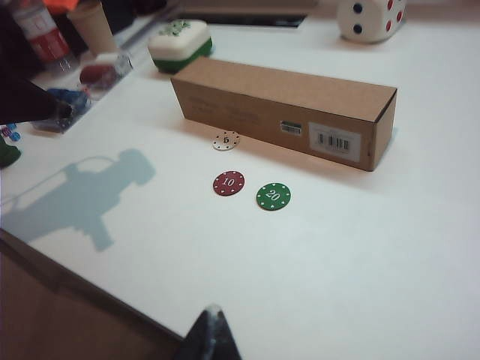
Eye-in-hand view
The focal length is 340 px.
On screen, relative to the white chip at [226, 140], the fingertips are lower.
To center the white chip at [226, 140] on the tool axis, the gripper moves 2.4 cm left and 11.7 cm down.
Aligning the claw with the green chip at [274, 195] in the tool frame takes 3.7 cm right and 13.2 cm down.
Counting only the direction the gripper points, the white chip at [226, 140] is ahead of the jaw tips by 36.1 cm.
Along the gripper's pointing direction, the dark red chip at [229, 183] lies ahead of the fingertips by 28.2 cm.
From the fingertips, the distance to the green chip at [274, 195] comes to 28.7 cm.
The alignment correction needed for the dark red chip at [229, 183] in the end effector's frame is 1.5 cm left and 13.6 cm down.
